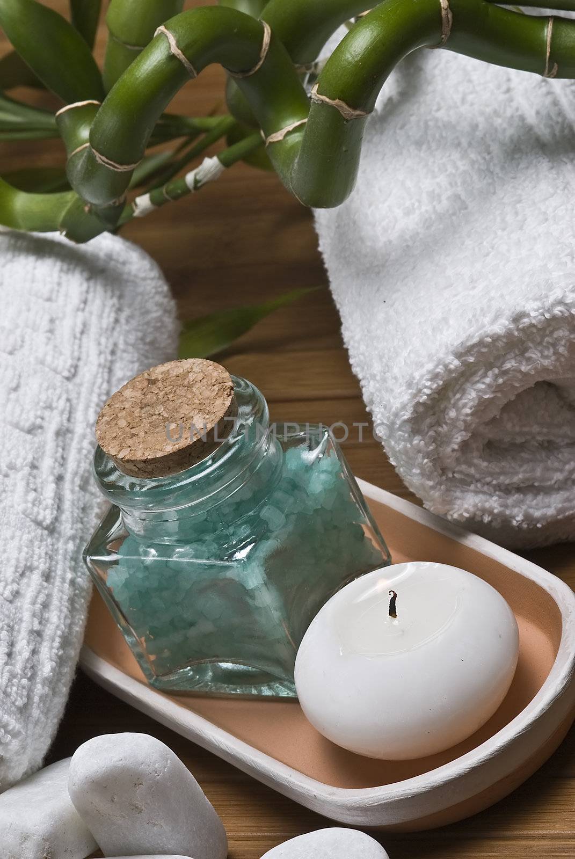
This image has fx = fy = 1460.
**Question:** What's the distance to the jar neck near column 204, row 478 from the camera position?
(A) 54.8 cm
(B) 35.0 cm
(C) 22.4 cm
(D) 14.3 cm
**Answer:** B

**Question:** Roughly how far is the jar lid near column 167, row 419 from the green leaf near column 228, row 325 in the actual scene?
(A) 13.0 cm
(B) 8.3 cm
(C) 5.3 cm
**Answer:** A

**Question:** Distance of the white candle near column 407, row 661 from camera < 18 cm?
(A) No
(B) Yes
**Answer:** A

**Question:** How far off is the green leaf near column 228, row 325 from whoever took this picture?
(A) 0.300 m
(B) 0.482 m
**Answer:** B

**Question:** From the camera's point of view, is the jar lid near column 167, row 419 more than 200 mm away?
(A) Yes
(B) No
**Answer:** A

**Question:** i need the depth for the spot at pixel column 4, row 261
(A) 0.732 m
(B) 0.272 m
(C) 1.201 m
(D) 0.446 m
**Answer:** D

